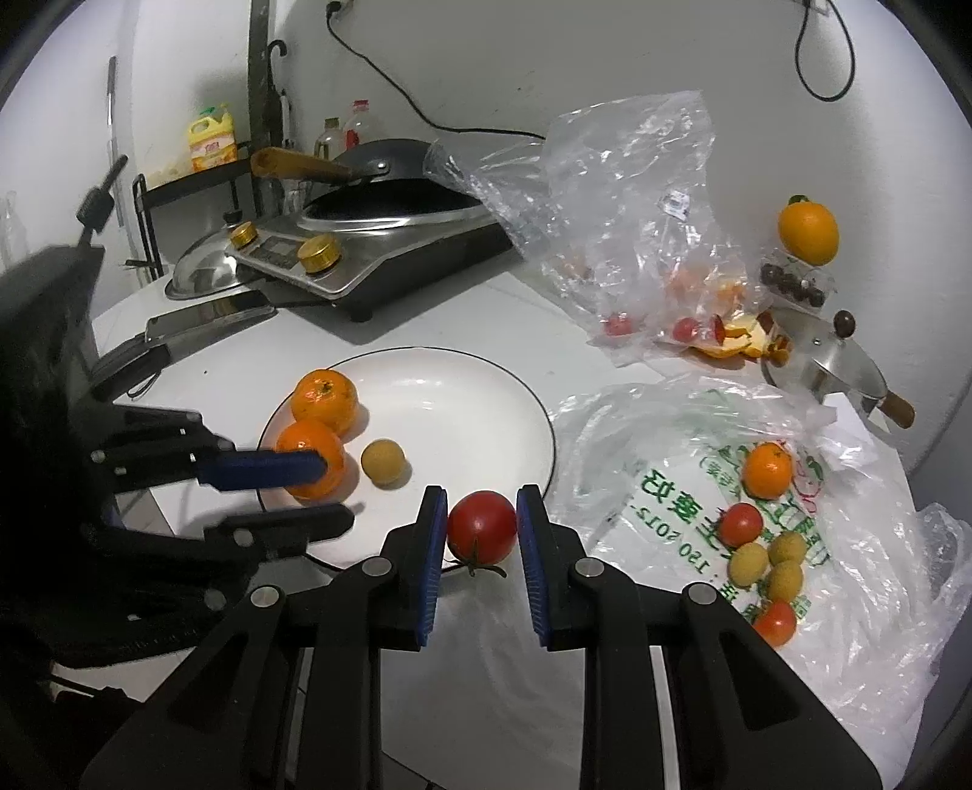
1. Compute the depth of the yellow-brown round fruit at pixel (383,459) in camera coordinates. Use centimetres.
about 20.0 centimetres
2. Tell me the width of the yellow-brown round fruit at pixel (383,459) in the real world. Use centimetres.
about 2.5 centimetres
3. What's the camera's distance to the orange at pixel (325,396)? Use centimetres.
about 21.5 centimetres
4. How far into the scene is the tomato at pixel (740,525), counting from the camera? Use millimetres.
about 172 millimetres
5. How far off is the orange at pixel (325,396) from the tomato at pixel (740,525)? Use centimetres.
about 26.3 centimetres
